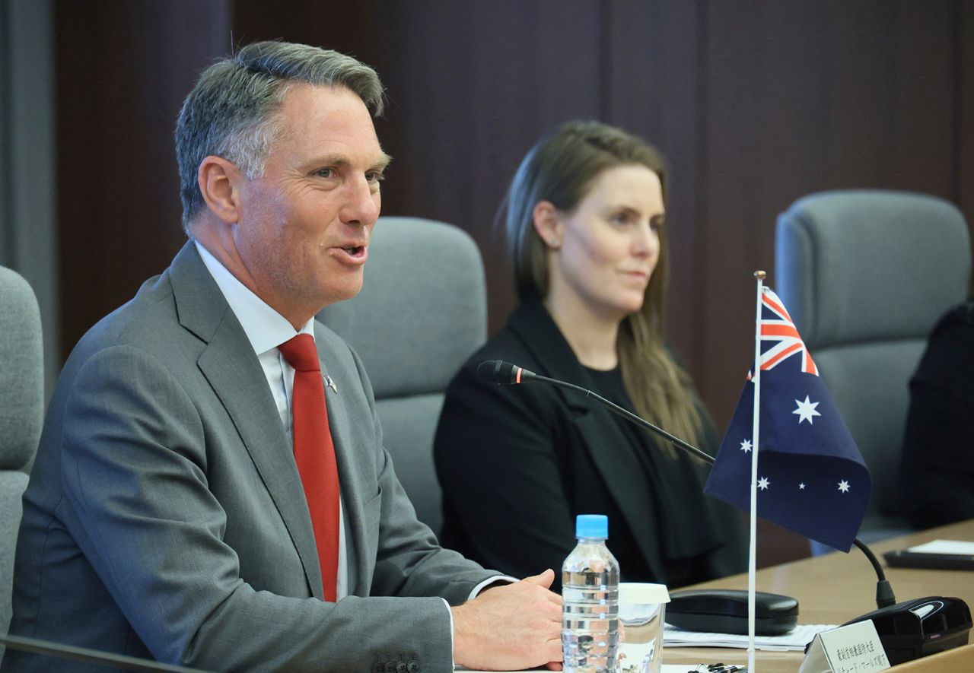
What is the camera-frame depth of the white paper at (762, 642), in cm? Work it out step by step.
Opposite edges: (664, 627), (836, 627)
True size across the line of sight ≈ 14.7 cm
Apparent size = 836 − 664 = 172 px
Focal length ≈ 3520 px
Depth = focal length × true size / apparent size = 3520 × 14.7 / 172 = 300.8 cm
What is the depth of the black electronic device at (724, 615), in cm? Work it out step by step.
Opposite edges: (665, 608), (798, 616)
True size across the line of sight ≈ 11.5 cm
Apparent size = √((798 − 665)² + (616 − 608)²) = 133 px
Depth = focal length × true size / apparent size = 3520 × 11.5 / 133 = 304.4 cm
